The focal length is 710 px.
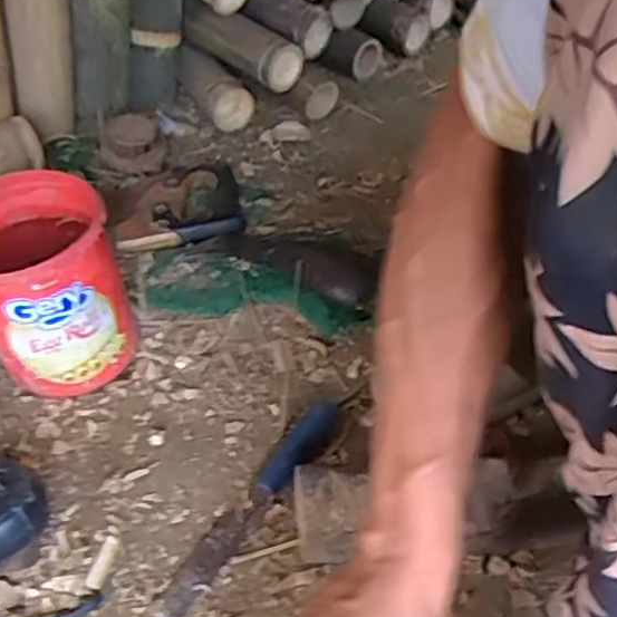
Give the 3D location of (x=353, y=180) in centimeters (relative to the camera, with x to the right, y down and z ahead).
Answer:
(5.6, -15.8, 91.6)

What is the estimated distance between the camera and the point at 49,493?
0.59 meters

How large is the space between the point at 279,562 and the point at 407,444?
23.4 cm

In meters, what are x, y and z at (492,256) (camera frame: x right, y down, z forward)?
(0.091, -0.025, 0.356)

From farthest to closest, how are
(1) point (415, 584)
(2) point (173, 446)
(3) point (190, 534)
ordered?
1. (2) point (173, 446)
2. (3) point (190, 534)
3. (1) point (415, 584)

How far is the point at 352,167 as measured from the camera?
934mm

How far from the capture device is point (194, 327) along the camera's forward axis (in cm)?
72.1

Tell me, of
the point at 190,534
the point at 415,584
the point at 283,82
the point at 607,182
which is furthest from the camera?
the point at 283,82

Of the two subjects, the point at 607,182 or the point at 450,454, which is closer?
the point at 607,182

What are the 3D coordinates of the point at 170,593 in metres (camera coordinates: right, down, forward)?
(-0.104, 0.215, 0.519)

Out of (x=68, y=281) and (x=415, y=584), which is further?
(x=68, y=281)

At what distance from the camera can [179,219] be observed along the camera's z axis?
2.685 ft

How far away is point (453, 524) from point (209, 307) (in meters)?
0.42

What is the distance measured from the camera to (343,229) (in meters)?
0.83

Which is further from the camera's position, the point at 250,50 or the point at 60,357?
the point at 250,50

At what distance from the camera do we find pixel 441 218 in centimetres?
35.8

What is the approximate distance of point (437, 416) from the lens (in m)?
0.36

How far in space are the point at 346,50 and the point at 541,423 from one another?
2.159ft

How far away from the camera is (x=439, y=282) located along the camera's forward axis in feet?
1.18

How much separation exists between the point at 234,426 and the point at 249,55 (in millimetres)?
552

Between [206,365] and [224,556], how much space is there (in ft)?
0.68

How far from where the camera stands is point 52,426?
639 millimetres

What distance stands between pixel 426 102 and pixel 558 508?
2.251 feet
